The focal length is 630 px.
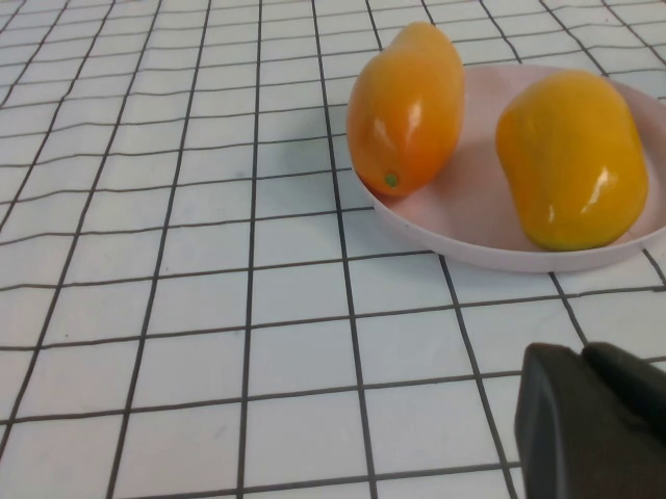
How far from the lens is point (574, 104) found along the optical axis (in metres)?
0.292

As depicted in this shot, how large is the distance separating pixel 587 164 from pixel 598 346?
0.611 ft

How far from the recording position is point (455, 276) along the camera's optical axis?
0.996 ft

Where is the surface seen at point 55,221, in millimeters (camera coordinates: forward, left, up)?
(361, 156, 20)

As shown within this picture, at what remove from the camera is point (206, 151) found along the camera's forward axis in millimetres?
406

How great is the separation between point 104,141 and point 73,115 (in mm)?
52

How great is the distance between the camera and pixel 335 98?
17.52 inches

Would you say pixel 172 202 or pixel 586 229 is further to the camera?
pixel 172 202

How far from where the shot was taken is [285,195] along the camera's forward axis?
1.193 feet

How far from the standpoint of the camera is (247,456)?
0.241 meters

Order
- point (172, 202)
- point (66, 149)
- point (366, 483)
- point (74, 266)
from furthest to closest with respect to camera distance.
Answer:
point (66, 149) > point (172, 202) > point (74, 266) > point (366, 483)

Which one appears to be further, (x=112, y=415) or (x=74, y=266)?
(x=74, y=266)

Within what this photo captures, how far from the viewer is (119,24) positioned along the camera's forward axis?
0.576 meters

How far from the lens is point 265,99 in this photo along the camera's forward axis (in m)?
0.452

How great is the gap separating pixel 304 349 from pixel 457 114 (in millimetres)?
151

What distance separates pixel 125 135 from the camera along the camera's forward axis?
42.8cm

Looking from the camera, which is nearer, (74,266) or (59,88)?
(74,266)

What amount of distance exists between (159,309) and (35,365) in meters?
0.058

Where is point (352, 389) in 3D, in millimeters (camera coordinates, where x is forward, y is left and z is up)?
(260, -10, -55)

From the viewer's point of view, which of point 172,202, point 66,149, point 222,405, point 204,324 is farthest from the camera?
point 66,149

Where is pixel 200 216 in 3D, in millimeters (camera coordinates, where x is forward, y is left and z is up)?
(355, 73, 23)

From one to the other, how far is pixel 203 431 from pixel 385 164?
0.154 m

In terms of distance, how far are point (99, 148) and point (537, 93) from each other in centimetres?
27.6
